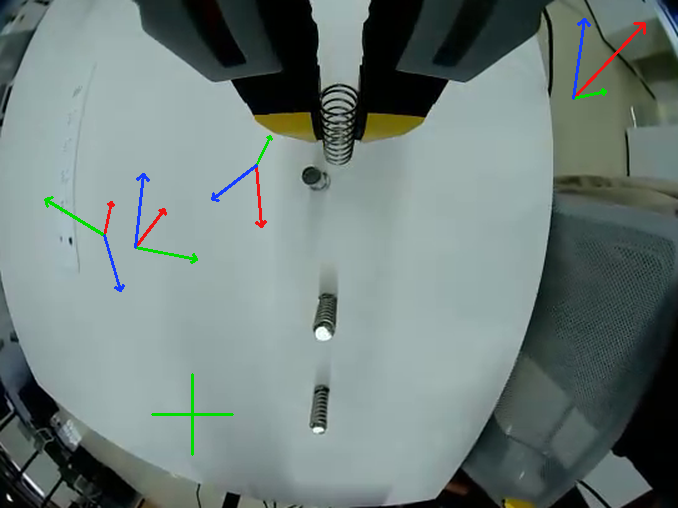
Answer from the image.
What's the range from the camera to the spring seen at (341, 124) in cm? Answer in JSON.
{"answer_cm": 10.8}
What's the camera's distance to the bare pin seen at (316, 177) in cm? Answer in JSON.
{"answer_cm": 18.1}
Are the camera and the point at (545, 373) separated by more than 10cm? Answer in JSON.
{"answer": true}
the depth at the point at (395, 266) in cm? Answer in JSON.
{"answer_cm": 22.0}
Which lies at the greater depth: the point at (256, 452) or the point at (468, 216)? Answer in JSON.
{"answer": "point at (256, 452)"}
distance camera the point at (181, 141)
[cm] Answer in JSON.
{"answer_cm": 19.7}
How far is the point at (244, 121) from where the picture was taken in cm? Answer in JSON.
{"answer_cm": 19.4}
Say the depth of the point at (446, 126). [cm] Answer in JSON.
{"answer_cm": 19.3}
